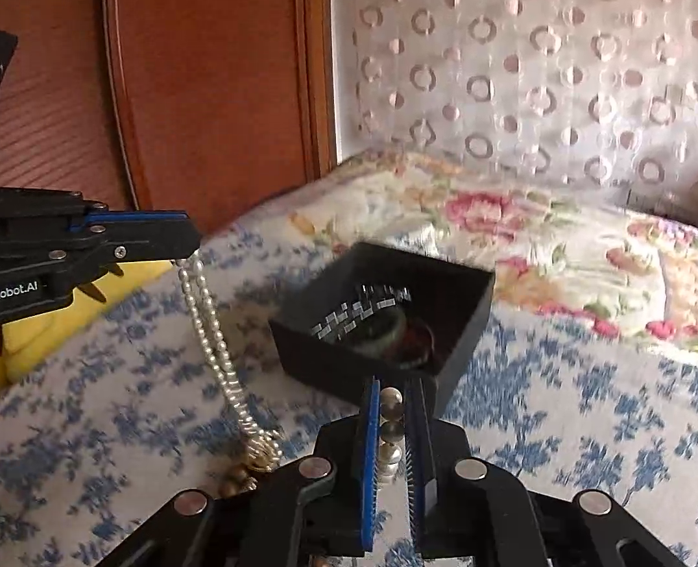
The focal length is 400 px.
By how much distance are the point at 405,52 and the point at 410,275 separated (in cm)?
205.0

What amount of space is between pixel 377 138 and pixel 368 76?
393mm

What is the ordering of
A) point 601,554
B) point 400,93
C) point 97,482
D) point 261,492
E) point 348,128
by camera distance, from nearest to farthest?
point 601,554 → point 261,492 → point 97,482 → point 400,93 → point 348,128

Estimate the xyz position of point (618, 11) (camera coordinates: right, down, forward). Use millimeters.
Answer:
(1207, -1300, 1215)

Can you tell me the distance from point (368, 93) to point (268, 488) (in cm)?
242.0

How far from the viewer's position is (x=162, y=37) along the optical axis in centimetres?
79.0

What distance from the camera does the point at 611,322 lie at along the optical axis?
698mm

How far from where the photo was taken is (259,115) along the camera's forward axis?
3.904ft

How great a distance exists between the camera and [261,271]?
1.451ft

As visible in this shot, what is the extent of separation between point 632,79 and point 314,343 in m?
2.02

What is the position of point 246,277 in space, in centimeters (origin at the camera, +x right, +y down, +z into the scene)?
(-11.4, -0.6, 43.4)

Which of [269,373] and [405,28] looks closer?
[269,373]

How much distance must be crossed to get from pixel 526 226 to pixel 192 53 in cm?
107.0

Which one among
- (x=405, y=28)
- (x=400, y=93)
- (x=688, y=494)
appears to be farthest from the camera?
(x=400, y=93)

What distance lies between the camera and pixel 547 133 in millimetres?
1762

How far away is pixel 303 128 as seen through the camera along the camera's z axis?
1.39m

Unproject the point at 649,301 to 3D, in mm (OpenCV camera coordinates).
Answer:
(700, 40, 742)

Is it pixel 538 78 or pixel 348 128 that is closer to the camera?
pixel 538 78

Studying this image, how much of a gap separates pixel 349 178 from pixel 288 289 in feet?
3.22

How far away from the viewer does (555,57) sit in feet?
5.01

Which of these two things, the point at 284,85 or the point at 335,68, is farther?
the point at 335,68

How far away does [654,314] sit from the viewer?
2.309ft

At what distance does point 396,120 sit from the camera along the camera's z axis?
2.19 m
